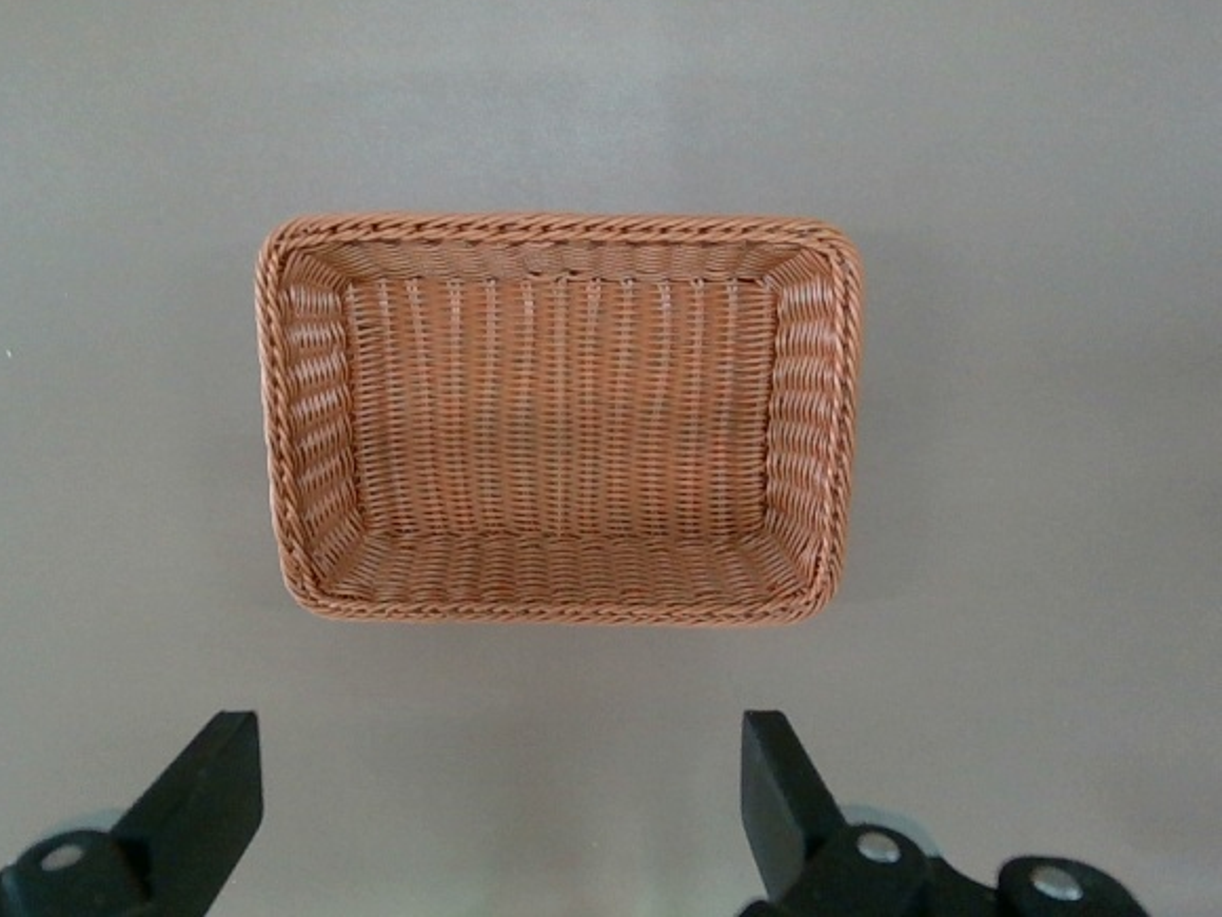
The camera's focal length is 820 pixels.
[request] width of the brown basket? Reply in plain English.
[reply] In reality, the brown basket is 24.0 cm wide.
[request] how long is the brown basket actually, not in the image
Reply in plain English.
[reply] The span of the brown basket along its longest direction is 34.0 cm.
